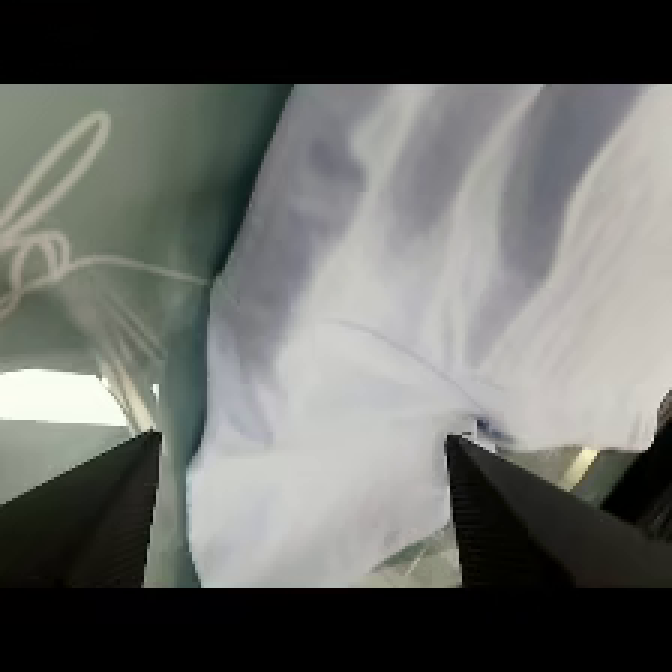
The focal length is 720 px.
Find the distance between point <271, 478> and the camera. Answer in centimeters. Approx. 25.9 centimetres.
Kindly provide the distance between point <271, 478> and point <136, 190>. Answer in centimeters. Approx. 13.7 centimetres.
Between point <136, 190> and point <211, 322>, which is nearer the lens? Point <136, 190>.
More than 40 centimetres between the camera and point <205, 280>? Nope.
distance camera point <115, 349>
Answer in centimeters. Approx. 17.2 centimetres.
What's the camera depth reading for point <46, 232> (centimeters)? Approx. 14.2 centimetres.
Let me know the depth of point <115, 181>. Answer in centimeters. Approx. 14.6 centimetres.
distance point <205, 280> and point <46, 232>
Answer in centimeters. Approx. 4.6 centimetres.
